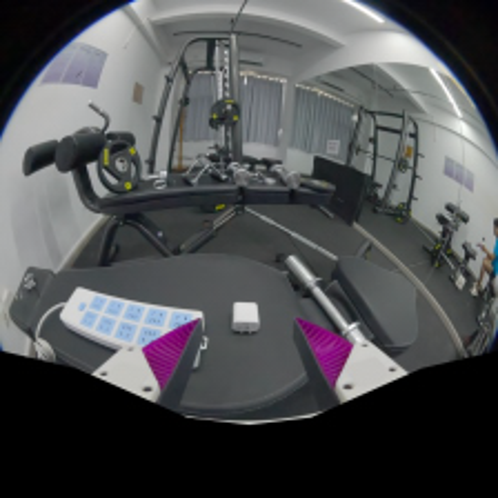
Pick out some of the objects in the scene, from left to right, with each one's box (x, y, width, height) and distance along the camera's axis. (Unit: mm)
1. white blue power strip: [60, 287, 145, 62]; 249 mm
2. black weight plate: [98, 140, 44, 53]; 631 mm
3. gray curtain: [185, 73, 97, 74]; 3514 mm
4. white power adapter: [231, 302, 29, 31]; 310 mm
5. silver dumbbell bar: [285, 256, 82, 89]; 498 mm
6. gray curtain: [291, 87, 65, 75]; 3907 mm
7. black flat panel: [313, 156, 56, 69]; 2119 mm

